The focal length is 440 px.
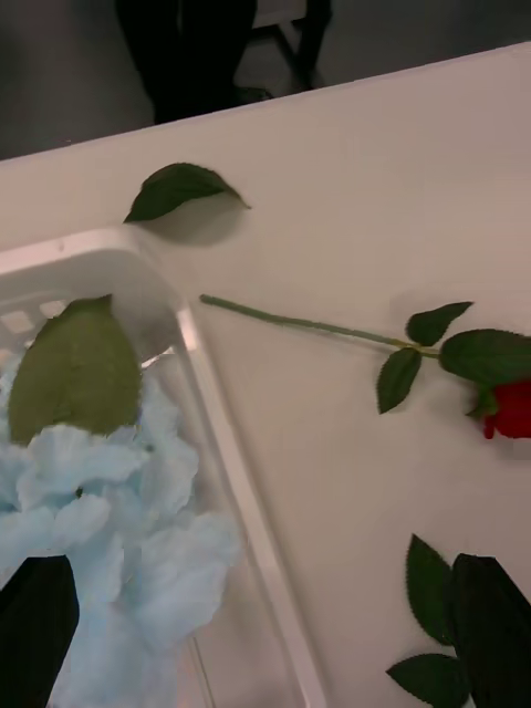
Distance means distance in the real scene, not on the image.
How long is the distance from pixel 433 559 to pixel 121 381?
0.269 metres

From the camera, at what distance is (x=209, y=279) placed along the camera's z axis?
0.385 metres

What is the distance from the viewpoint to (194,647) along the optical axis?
298 mm

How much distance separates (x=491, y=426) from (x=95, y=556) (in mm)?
309

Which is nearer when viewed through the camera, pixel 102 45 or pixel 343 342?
pixel 343 342

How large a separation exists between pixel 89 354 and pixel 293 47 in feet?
5.190

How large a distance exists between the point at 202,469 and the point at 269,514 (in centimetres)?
6.2

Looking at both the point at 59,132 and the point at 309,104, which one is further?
the point at 59,132

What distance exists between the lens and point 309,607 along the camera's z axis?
0.315 metres

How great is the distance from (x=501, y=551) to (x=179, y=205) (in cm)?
39.6

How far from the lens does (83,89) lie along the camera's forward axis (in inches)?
52.88

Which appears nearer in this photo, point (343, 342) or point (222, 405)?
point (222, 405)

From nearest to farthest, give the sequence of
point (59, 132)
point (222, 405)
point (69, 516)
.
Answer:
1. point (69, 516)
2. point (222, 405)
3. point (59, 132)

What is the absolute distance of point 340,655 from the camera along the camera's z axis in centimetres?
30.8

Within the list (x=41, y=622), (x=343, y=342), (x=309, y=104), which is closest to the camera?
(x=41, y=622)

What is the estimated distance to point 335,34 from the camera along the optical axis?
1544 millimetres

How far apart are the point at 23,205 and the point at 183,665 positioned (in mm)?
394

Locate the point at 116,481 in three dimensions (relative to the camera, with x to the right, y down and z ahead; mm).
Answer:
(-82, 71, 242)

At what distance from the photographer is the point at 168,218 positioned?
398 mm

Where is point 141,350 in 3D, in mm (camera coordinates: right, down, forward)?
(-100, -3, 356)

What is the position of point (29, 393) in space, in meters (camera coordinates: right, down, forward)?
(-0.141, 0.024, 0.261)

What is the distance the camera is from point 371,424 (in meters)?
0.362

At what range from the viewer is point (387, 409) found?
350mm
